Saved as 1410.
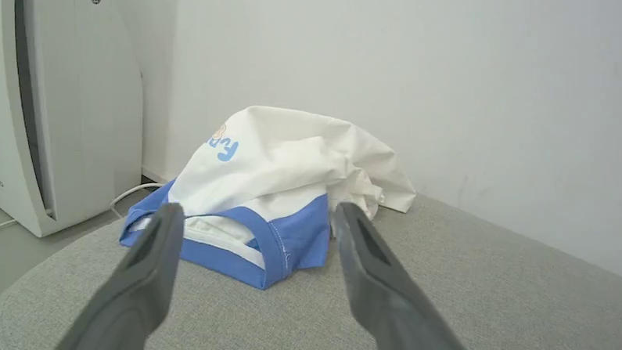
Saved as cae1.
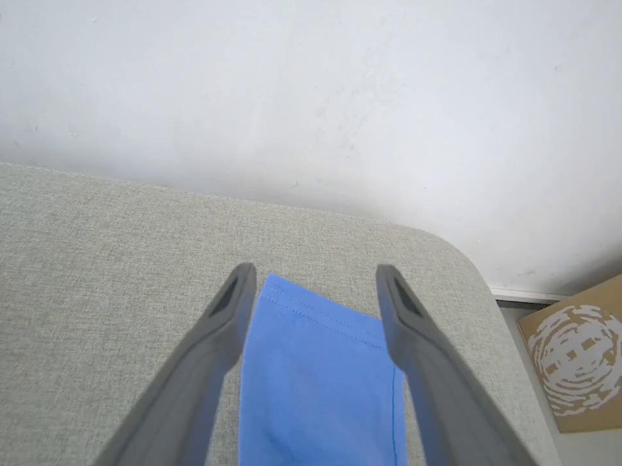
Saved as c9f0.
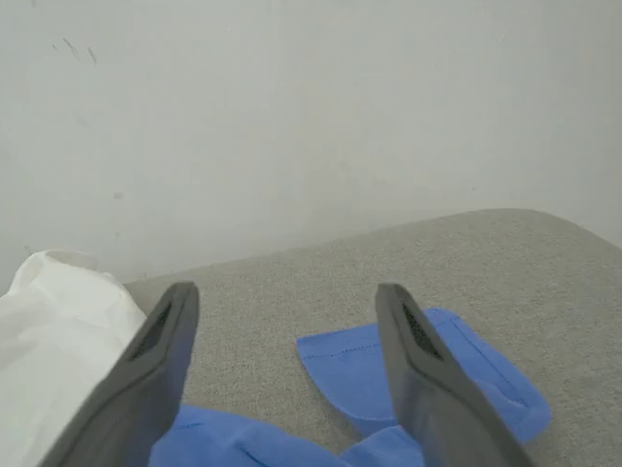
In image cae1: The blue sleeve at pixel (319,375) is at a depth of 20cm.
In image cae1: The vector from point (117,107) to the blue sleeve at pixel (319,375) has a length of 30cm.
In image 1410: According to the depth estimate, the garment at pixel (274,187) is 35cm from the camera.
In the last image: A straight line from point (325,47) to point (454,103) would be 17cm long.
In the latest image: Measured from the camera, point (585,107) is 59cm away.
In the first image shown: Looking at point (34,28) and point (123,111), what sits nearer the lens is point (34,28).
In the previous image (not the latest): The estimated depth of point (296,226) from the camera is 29cm.
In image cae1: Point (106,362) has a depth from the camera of 17cm.
